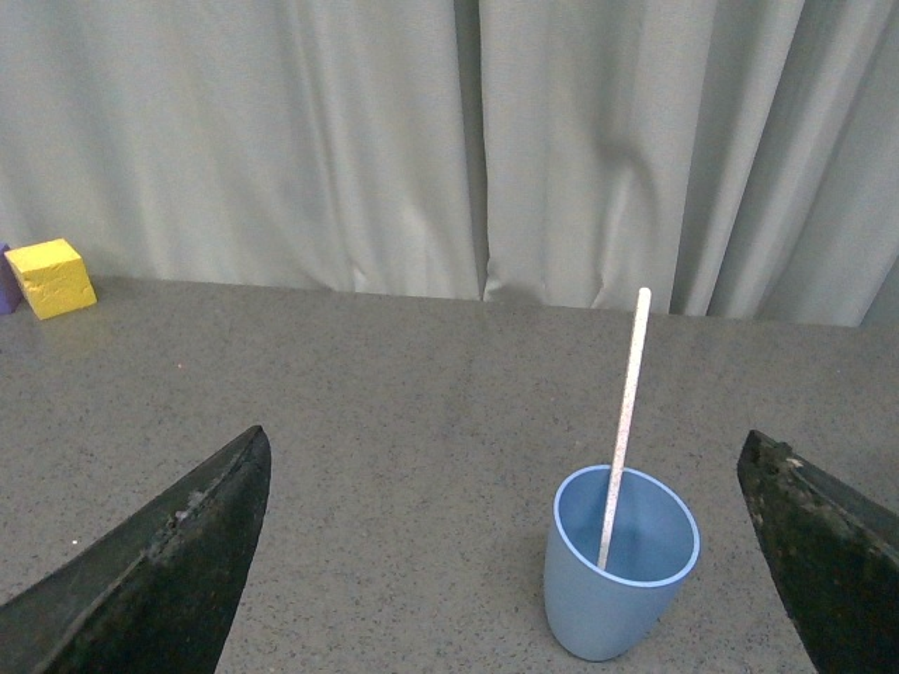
how far do I still have to push forward to be even with the cup
(in mm) Leave out the unit. 102
How far to the left or right of where the gripper is pointing is the cup (mm)? Leave out the unit. Use signs: + is right. +75
